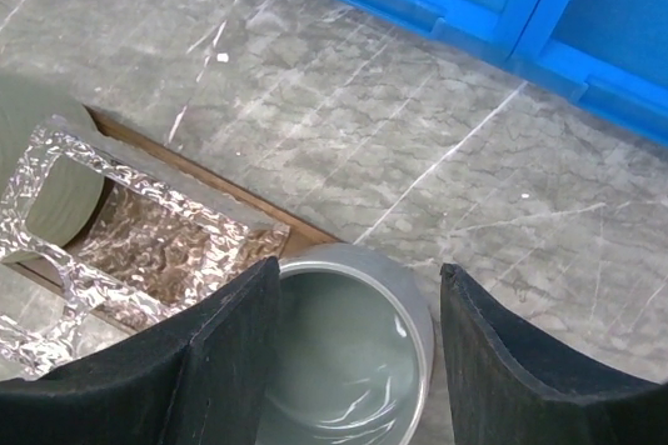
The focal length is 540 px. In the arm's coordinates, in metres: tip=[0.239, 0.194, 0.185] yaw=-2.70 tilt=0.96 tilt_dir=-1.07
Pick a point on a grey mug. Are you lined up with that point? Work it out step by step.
Grey mug: at (338, 406)
Where the gripper would land, going straight down: (380, 263)
Offset right in the image ≈ -0.025 m
Offset up in the image ≈ -0.076 m
Image right, in the arm's axes = (cos(yaw), sin(yaw)) = (cos(-2.70), sin(-2.70)) = (-0.904, -0.427)
Image up, in the arm's axes = (-sin(yaw), cos(yaw)) = (0.427, -0.904)
Move = offset right × image right + offset up × image up = -0.025 × (-0.904, -0.427) + (-0.076) × (0.427, -0.904) = (-0.010, 0.079) m
Goal = tip + move = (0.239, 0.194) + (-0.010, 0.079) = (0.229, 0.273) m
Length of the move = √((-0.010)² + 0.079²) = 0.080 m
Lined up (within 0.02 m)? 0.080 ≥ 0.02, so no
